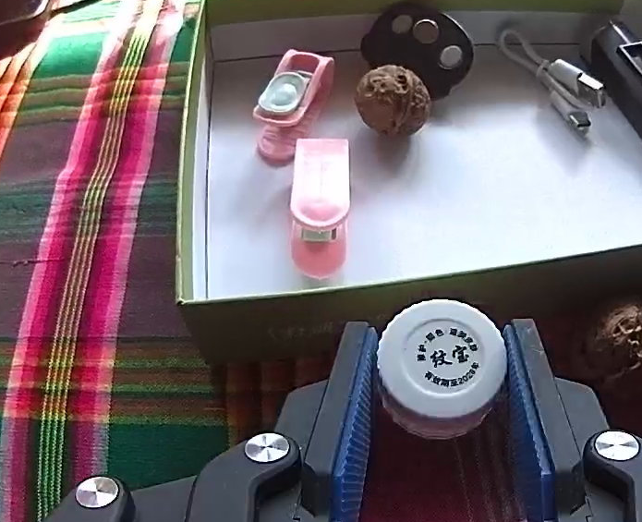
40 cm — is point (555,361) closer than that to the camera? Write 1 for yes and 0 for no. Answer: 1
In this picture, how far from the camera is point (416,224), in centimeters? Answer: The camera is 19.1 cm from point (416,224).
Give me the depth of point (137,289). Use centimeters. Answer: I'd say 18.1 cm.
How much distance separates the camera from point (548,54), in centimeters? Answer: I'd estimate 24.3 cm.
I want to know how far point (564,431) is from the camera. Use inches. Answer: Depth: 3.2 in.
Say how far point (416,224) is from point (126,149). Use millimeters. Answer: It comes to 119 mm.
